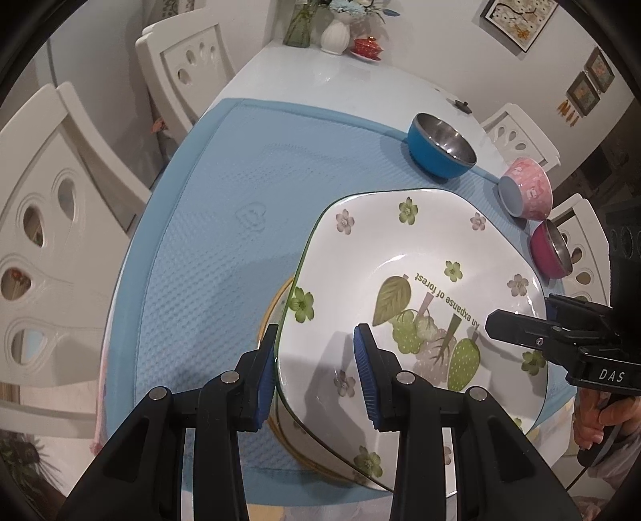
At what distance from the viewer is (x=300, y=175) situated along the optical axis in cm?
26.6

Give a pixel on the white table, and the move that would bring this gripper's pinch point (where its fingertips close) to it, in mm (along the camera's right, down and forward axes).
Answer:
(340, 84), offset (51, -444, 306)

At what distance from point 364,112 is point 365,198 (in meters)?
0.359

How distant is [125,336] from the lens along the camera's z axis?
0.149 meters

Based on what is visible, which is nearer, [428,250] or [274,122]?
[428,250]

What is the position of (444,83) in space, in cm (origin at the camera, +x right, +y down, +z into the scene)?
(50.7, -73.4, 67.4)

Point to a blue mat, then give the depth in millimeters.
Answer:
(248,209), 236 millimeters

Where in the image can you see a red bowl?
[551, 250]

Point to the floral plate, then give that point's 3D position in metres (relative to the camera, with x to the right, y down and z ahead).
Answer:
(405, 257), at (0.057, -0.006, 0.153)

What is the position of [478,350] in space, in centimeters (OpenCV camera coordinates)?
(11.7, 6.0, 14.2)

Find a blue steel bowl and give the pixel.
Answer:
[440,146]

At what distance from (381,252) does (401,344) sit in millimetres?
58

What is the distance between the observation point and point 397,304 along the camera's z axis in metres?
0.144

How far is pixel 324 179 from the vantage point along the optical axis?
0.271m

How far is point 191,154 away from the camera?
24.9 cm

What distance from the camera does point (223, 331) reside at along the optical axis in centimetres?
18.1

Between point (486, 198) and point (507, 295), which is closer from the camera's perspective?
point (507, 295)

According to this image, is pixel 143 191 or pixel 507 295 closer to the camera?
pixel 507 295

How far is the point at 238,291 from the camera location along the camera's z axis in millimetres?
199

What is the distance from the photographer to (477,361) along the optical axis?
0.457ft

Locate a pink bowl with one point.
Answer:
[527, 194]

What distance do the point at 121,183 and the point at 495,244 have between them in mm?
424

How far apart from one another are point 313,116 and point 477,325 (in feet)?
1.125
